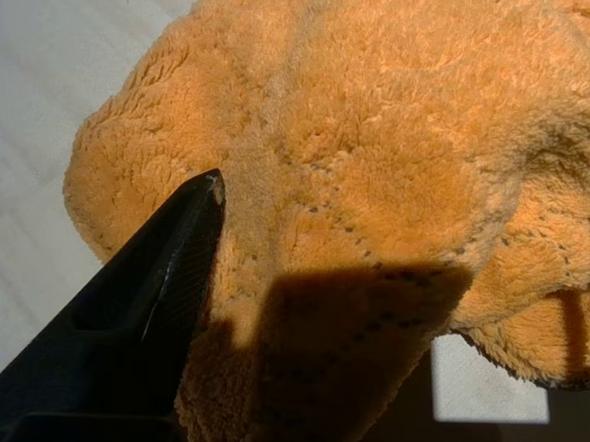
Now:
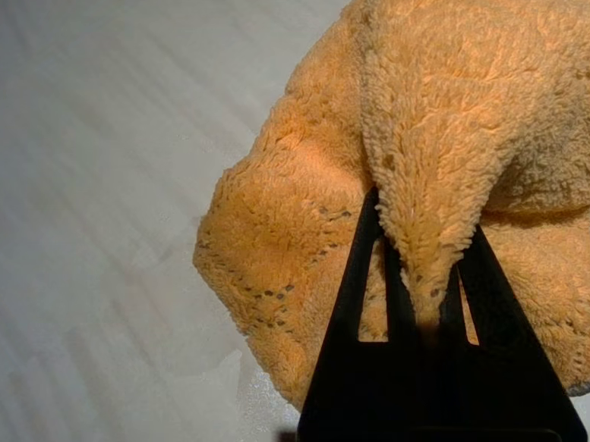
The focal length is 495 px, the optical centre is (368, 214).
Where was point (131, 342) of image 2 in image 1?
[5, 293]
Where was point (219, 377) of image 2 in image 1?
hidden
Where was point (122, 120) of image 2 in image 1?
out of view
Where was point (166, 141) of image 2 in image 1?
[43, 20]
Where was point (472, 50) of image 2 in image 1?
moved
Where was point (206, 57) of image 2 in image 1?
out of view
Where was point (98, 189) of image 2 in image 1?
out of view
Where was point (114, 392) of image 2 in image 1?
out of view
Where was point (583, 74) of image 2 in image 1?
moved
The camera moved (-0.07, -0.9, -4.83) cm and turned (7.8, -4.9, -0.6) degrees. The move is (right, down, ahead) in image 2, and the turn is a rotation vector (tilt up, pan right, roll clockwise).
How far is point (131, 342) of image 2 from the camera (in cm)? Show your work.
In image 1: (5, 293)
Lens distortion: small
Without the rotation = (5, 293) rotated by (-7.8, 4.9, 0.6) degrees = (56, 354)
Disparity in x = 56 - 131 = -75 px
Pixels from centre = 56 - 368 = -312 px
Depth = (focal length * move right - pixels from centre * move ahead) / disparity = (495 * (-0.07) - (-312) * (-4.83)) / (-75) = (-34.65 - 1506.96) / (-75) = -1541.61 / (-75) = 20.6 cm
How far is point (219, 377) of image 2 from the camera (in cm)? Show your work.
In image 1: hidden, so can't triangulate
Depth by eye ~ 19.5 cm
